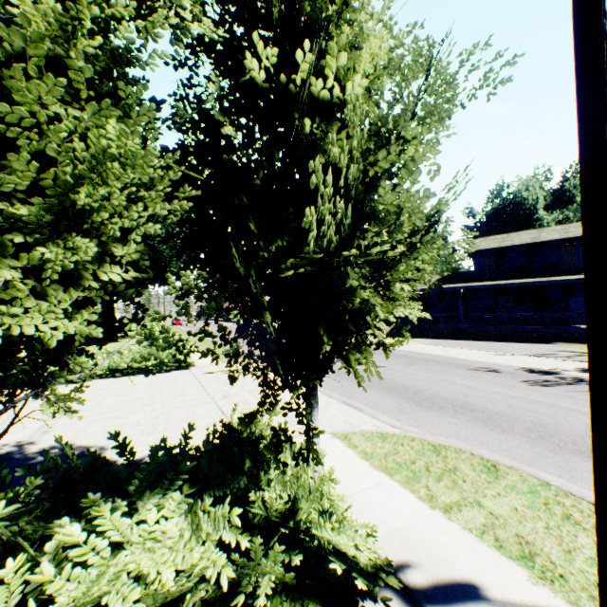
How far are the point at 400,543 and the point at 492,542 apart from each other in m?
1.03

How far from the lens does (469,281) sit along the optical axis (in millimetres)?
29453

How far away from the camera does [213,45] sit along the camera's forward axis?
2.95 m

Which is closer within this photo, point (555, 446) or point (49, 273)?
point (49, 273)

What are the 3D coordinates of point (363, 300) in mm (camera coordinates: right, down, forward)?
(563, -31, 2836)

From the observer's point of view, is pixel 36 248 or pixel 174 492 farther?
pixel 174 492

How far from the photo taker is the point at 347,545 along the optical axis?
2775mm

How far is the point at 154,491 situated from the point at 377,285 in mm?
2594

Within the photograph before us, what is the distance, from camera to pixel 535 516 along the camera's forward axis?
3.79m

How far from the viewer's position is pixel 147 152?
2.04 meters

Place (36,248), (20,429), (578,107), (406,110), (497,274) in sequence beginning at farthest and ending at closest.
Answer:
(497,274), (20,429), (406,110), (578,107), (36,248)

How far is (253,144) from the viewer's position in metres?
2.88

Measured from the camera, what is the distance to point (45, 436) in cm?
699

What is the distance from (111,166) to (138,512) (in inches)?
104

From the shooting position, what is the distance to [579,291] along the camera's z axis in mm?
24625

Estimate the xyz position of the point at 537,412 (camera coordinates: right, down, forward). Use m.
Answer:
(5.91, 2.75, 7.67)

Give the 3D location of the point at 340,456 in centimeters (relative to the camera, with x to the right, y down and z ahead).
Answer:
(66, 276, 546)

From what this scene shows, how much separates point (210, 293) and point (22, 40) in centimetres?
331

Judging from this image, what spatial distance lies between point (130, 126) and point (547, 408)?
10.3 m

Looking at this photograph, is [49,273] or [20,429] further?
[20,429]

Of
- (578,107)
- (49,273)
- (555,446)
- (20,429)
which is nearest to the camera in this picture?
(49,273)

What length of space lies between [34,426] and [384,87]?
10400 mm

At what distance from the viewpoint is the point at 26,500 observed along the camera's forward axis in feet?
8.35
